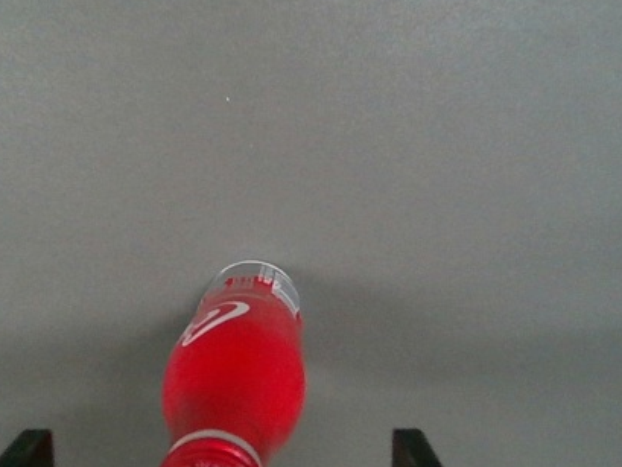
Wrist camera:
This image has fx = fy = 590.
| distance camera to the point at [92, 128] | 291 mm |
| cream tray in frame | no |
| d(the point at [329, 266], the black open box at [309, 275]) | no black open box visible |
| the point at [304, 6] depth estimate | 289 mm |
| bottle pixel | [233, 384] |
